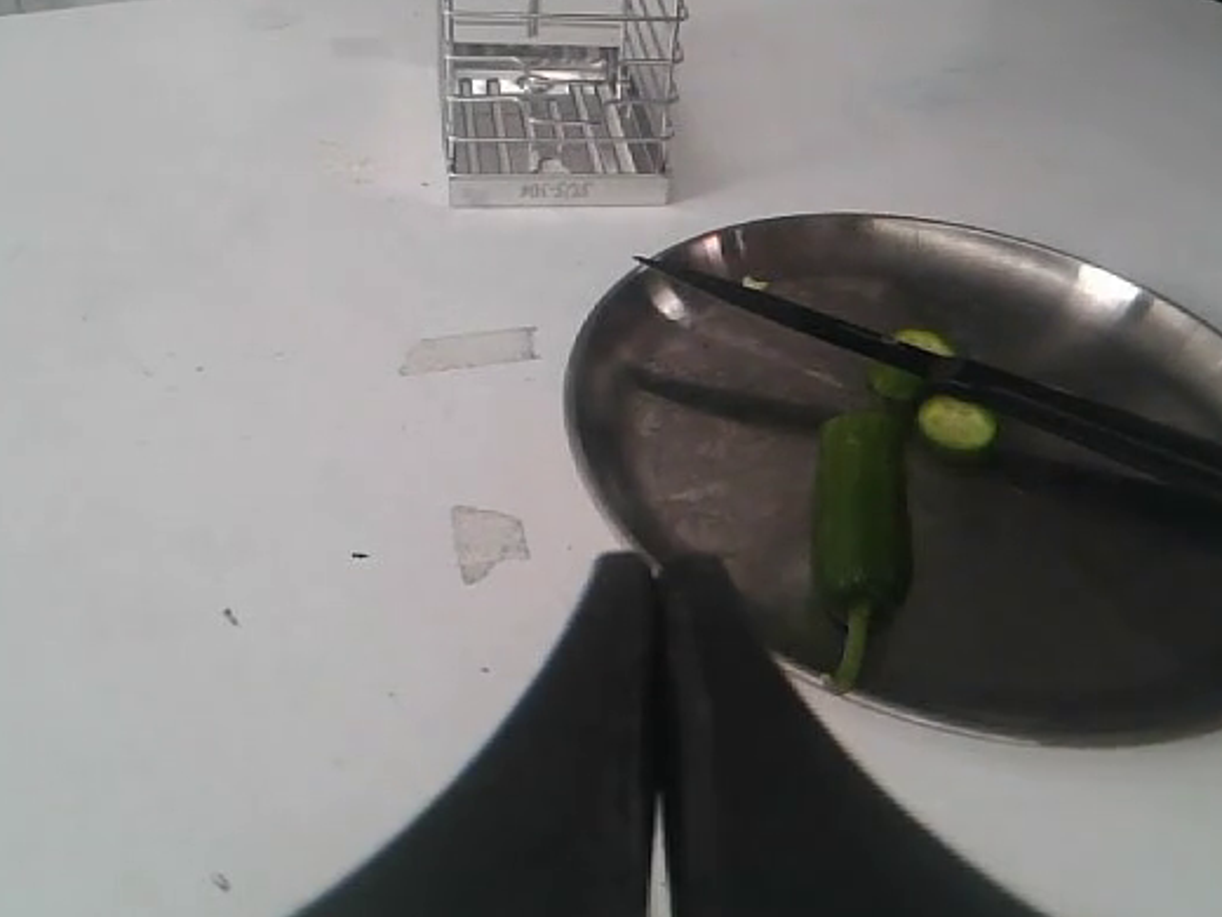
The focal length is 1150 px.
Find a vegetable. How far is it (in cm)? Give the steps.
Position in the image: (863, 539)
Endpoints: (811, 552), (910, 552)
Apparent size = 910 - 811 = 99 px
Physical size ~ 2.8 cm
Distance from the camera = focal length * physical size / apparent size = 1150 * 2.8 / 99 = 32.5 cm
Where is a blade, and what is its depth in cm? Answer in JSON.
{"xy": [783, 311], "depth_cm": 41.7}
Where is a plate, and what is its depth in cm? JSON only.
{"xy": [1086, 605], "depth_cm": 33.9}
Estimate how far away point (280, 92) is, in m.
0.586
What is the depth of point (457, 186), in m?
0.500
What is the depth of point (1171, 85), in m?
0.695
